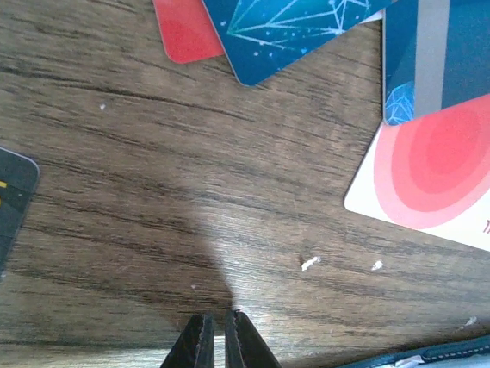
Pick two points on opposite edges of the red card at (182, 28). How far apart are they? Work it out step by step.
True size ≈ 1.0 cm
Edges: (160, 34), (211, 22)
Size in pixels = √((211 - 160)² + (34 - 22)²) = 52 px
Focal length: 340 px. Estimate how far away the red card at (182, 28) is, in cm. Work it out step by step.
Distance from the camera = focal length × true size / size in pixels = 340 × 1.0 / 52 = 6.5 cm
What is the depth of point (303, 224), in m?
0.092
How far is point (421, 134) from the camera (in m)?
0.091
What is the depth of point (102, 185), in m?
0.071
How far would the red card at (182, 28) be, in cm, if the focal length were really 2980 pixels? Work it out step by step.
Distance from the camera = focal length × true size / size in pixels = 2980 × 1.0 / 52 = 57.3 cm
